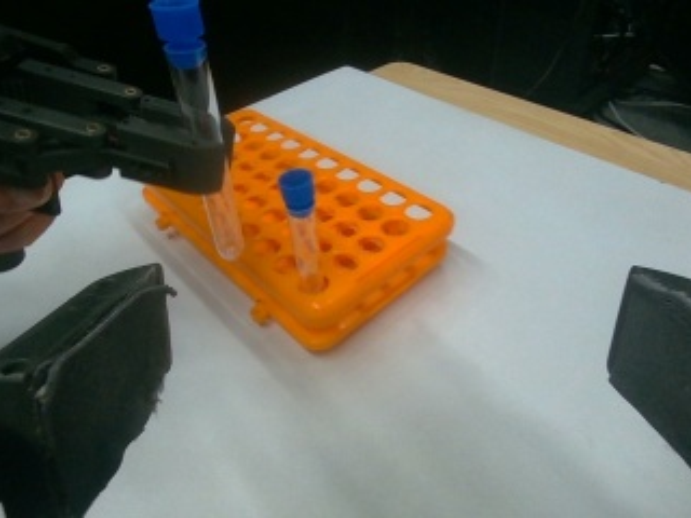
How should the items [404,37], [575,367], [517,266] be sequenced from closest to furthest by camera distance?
[575,367] < [517,266] < [404,37]

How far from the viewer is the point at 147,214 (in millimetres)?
402

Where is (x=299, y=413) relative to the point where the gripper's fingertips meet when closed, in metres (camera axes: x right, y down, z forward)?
(-0.033, 0.078, 0.145)

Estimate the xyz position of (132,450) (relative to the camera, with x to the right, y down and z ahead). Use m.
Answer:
(-0.113, 0.102, 0.248)

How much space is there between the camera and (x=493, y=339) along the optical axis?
0.931ft

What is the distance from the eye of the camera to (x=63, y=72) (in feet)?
0.631

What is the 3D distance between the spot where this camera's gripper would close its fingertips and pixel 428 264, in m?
0.203

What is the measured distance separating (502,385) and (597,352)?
6.2 cm

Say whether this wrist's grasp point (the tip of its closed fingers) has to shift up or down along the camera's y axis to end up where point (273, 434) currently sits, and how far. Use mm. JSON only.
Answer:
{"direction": "down", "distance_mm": 87}

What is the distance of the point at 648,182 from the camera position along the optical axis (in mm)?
384

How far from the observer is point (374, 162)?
0.440 m

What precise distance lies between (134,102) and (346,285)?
136 mm

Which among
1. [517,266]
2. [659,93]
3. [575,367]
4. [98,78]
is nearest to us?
[98,78]

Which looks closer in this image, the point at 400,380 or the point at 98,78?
the point at 98,78

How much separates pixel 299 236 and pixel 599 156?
35.7cm

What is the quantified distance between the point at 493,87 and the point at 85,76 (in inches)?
60.56

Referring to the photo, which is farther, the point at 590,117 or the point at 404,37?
the point at 590,117

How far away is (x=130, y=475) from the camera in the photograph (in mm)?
238

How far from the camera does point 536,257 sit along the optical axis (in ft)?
1.089

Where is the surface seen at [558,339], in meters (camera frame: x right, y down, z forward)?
(0.127, 0.048, 0.280)

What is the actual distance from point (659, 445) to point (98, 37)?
1073 millimetres

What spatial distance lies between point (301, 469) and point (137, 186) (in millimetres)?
316

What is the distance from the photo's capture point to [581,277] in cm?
31.5

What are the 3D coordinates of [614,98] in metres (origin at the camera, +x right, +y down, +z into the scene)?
(1.010, -0.605, 1.763)

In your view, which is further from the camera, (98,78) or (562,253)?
(562,253)

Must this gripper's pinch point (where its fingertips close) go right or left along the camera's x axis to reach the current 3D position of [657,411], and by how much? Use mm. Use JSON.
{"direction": "right", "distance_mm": 44}

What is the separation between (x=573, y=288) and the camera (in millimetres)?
308
